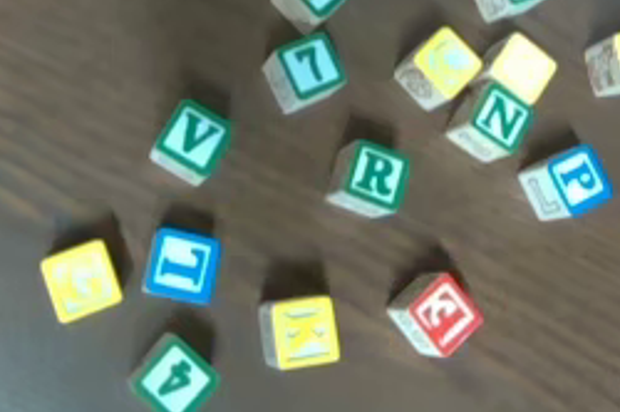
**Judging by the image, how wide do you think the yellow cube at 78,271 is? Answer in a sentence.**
The breadth of the yellow cube at 78,271 is about 0.030m.

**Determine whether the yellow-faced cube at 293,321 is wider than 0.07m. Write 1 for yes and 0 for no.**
0

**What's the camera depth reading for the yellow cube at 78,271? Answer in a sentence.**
The camera's distance to the yellow cube at 78,271 comes out to 0.370m.

